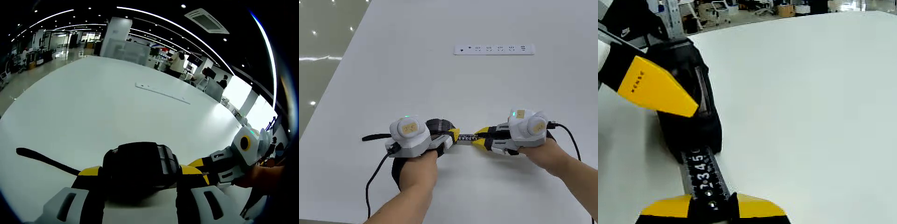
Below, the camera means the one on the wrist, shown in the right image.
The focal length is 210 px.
**Would the spot at pixel [788, 24] be more than 1000mm from the camera in this shot? (yes/no)**
no

**The spot at pixel [652, 95]: more than 180mm from the lens or not? (yes/no)**
no

**Which sits further from the lens, the blade at [701, 171] or the spot at pixel [859, 70]?**
the spot at pixel [859, 70]

**What's the length of the vector from the spot at pixel [685, 154] to the blade at [701, 171]?**
23mm

**Of the spot at pixel [688, 115] and the spot at pixel [731, 92], which sits deeper in the scene?**
the spot at pixel [731, 92]

**From the viewpoint of this shot, is the spot at pixel [685, 154] under 60mm away? (yes/no)**
no

